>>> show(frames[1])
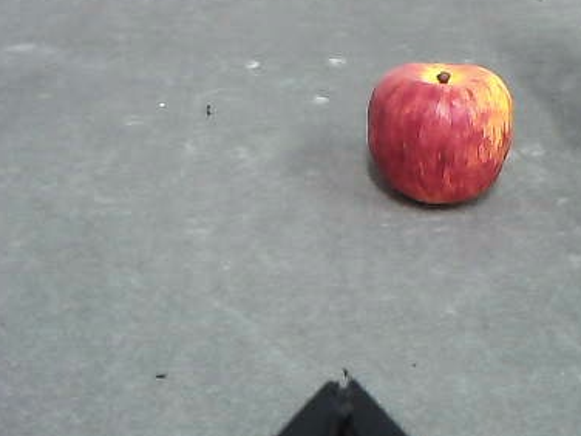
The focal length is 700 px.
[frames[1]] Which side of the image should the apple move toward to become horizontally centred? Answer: left
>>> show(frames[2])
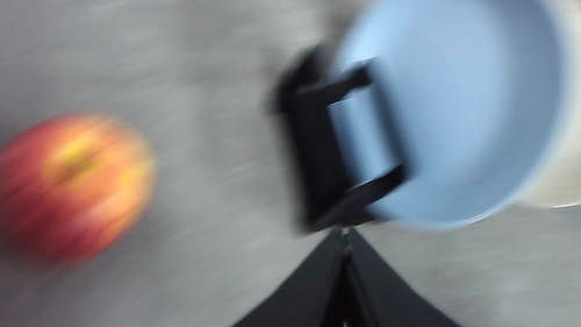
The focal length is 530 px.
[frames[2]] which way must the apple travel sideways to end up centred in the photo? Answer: right
